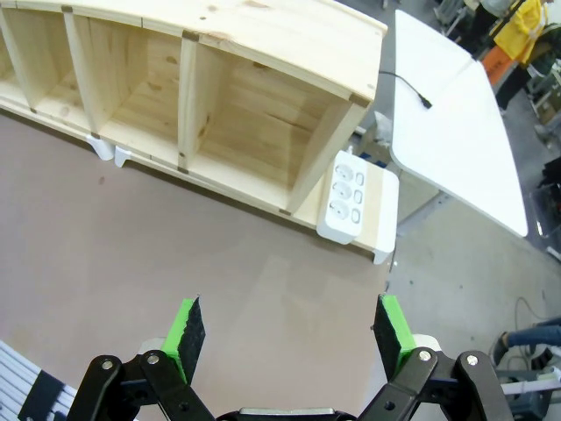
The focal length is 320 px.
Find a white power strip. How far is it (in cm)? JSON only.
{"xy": [342, 214], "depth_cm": 53.5}
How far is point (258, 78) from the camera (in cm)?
53.0
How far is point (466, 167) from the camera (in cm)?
88.6
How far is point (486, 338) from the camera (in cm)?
166.1
